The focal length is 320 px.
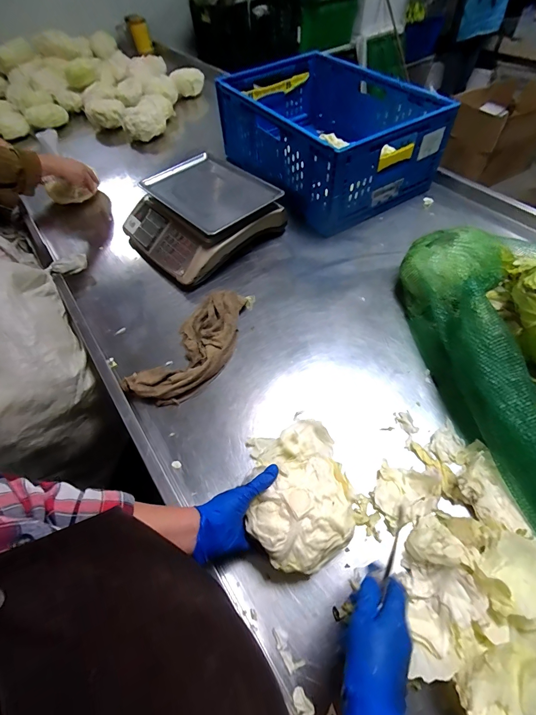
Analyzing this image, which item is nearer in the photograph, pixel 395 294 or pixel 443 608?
pixel 443 608

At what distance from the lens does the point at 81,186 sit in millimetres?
920

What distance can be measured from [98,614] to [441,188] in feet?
4.13

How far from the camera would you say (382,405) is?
1.969ft

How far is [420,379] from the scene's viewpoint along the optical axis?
628mm

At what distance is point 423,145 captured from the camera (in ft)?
2.75

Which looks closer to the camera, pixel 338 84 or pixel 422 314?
pixel 422 314

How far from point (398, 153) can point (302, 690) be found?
41.46 inches

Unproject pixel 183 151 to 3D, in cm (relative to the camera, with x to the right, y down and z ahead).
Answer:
(-35.2, -86.0, 135.9)

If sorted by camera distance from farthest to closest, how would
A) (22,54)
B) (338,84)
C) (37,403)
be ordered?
1. (22,54)
2. (338,84)
3. (37,403)

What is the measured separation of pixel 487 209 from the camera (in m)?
1.00

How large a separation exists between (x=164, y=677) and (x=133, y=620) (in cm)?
3.9

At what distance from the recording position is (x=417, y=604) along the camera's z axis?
1.370ft

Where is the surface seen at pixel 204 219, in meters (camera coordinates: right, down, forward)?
(-0.155, -0.335, 0.792)

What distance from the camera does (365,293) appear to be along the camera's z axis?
76.7 centimetres

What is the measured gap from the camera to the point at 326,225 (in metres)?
0.86

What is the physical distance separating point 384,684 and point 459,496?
286 mm

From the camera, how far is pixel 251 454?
561mm

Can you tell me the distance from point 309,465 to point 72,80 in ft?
5.56

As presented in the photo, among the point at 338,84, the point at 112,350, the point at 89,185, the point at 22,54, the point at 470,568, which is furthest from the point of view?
the point at 22,54

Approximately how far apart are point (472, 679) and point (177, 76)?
6.709ft

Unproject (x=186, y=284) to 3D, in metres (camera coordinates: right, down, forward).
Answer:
(-0.198, -0.178, 0.789)

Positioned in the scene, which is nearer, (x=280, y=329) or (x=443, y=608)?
(x=443, y=608)
